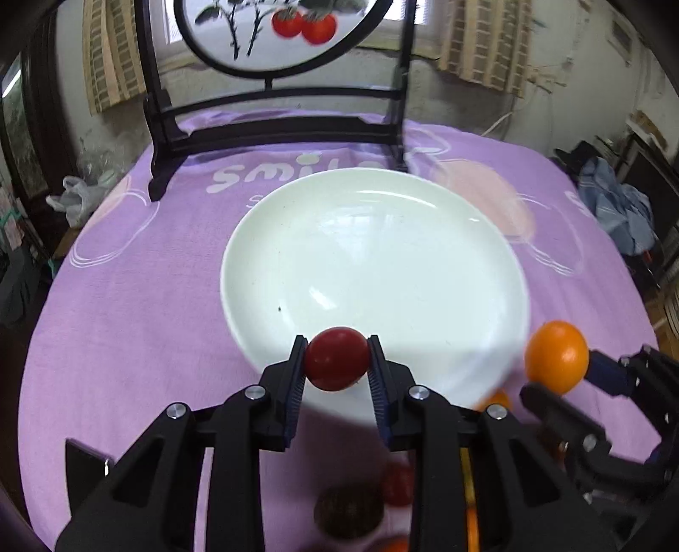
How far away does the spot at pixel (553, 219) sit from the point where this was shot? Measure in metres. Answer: ~0.282 metres
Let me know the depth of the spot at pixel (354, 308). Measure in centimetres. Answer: ~20.3 centimetres
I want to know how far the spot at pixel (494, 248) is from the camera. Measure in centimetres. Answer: ~22.0 centimetres
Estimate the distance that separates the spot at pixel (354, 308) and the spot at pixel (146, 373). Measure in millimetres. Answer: ~180 millimetres
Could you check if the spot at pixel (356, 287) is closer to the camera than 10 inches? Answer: yes
